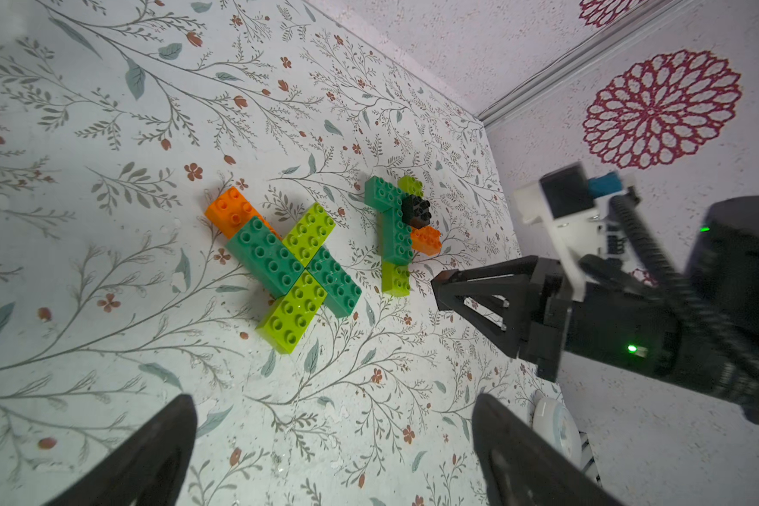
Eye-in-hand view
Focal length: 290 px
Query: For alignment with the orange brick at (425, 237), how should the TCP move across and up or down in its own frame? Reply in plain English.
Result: Go 12.0 cm to the right and 8.4 cm down.
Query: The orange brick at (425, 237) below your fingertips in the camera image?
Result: No.
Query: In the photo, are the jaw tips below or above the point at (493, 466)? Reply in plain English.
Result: In the photo, the jaw tips are above the point at (493, 466).
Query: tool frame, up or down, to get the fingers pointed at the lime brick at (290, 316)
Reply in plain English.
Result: To aim directly at the lime brick at (290, 316), the end effector must shift, in its own frame, down.
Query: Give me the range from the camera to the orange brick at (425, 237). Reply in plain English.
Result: 39.9 cm, roughly.
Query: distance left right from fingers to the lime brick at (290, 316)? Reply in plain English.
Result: Best guess: 4.0 cm to the left.
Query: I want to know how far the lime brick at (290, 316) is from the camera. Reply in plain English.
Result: Roughly 24.5 cm from the viewpoint.
